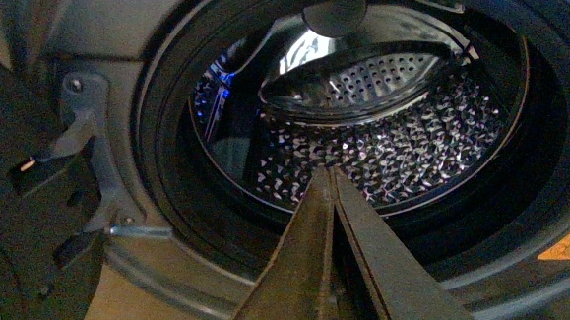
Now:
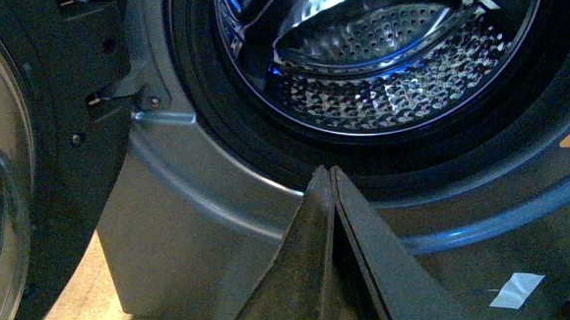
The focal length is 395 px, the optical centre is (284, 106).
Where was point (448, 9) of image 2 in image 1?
[437, 58]
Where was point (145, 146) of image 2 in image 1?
[122, 257]
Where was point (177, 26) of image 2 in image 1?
[146, 161]
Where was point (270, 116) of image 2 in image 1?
[249, 210]
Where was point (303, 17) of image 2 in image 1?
[290, 65]
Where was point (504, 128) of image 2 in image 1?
[482, 236]
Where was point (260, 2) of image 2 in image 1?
[246, 52]
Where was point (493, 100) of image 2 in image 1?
[473, 199]
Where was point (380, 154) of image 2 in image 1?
hidden
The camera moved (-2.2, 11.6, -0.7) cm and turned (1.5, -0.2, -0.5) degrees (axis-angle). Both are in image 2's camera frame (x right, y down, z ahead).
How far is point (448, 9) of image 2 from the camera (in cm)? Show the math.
Match in image 1: (437, 58)
Lens distortion: small
Corrected for the turn = (437, 58) rotated by (-1.5, 0.2, 0.5) degrees = (439, 70)
Parallax in y = 70 - 9 = 61 px
Pixels from centre = 70 - 106 = -36 px
Depth = (focal length * move down - pixels from centre * move ahead) / parallax = (395 * 11.6 - (-36) * (-0.7)) / 61 = (4582 - 25.2) / 61 = 4556.8 / 61 = 74.7 cm
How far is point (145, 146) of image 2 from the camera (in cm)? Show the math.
Match in image 1: (122, 257)
Lens distortion: small
Corrected for the turn = (122, 257) rotated by (-1.5, 0.2, 0.5) degrees = (121, 267)
Parallax in y = 267 - 146 = 121 px
Pixels from centre = 267 - 106 = 161 px
Depth = (focal length * move down - pixels from centre * move ahead) / parallax = (395 * 11.6 - 161 * (-0.7)) / 121 = (4582 - (-112.7)) / 121 = 4694.7 / 121 = 38.8 cm
